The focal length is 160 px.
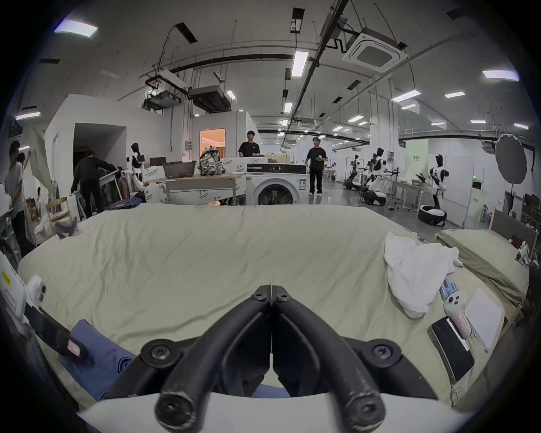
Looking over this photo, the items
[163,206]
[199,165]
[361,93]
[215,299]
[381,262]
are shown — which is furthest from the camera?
[361,93]

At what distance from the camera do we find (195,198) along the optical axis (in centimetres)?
227.7

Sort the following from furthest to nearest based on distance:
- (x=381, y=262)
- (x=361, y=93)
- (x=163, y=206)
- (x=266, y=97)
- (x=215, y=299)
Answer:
(x=266, y=97) → (x=361, y=93) → (x=163, y=206) → (x=381, y=262) → (x=215, y=299)

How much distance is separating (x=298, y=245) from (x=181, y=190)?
147.5cm

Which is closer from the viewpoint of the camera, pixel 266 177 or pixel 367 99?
pixel 266 177

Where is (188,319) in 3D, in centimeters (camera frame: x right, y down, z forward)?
(-15.5, 19.5, 23.9)

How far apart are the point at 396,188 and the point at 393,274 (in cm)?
610.4

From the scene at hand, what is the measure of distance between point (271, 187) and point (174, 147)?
565.7 centimetres

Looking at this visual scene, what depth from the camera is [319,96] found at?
6278 mm

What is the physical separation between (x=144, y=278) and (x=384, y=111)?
308.55 inches

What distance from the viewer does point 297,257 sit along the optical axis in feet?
1.472

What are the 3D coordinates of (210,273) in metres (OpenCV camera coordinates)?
(-0.154, 0.143, 0.373)

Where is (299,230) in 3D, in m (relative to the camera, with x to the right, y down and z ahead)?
(0.114, 0.054, 0.630)

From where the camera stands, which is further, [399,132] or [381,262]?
[399,132]

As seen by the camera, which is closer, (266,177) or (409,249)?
(409,249)

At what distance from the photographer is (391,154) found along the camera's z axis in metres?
4.904

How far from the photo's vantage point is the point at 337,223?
0.707m

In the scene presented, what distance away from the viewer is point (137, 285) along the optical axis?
0.284 m

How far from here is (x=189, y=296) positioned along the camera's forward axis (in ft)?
0.964

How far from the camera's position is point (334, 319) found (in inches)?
9.68

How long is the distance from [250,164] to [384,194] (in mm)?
3813

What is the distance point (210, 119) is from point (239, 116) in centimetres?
123.4

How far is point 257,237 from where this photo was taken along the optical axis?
0.570m
